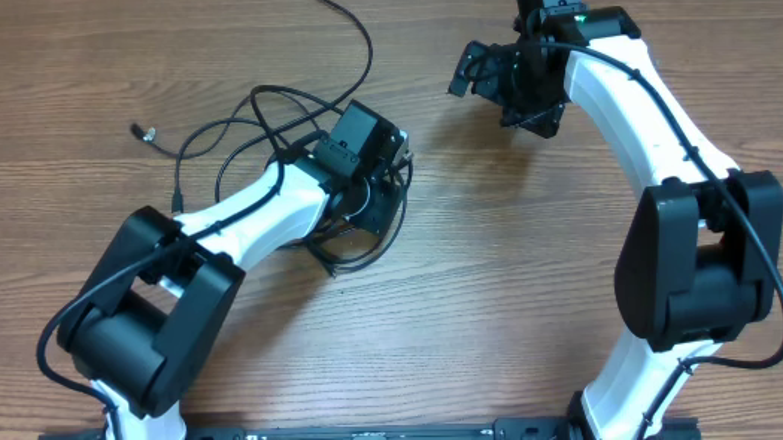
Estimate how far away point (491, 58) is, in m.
0.799
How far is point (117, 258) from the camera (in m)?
0.475
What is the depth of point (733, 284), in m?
0.490
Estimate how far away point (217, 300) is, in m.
0.458
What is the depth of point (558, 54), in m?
0.631
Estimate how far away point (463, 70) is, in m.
0.811
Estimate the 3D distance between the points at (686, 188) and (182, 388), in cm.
38.6
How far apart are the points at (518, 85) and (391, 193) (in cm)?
19.1
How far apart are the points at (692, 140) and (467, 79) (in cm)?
33.6
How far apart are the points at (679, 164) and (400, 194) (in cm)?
38.4
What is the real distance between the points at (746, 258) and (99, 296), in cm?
45.5
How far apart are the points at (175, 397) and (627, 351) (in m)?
0.380
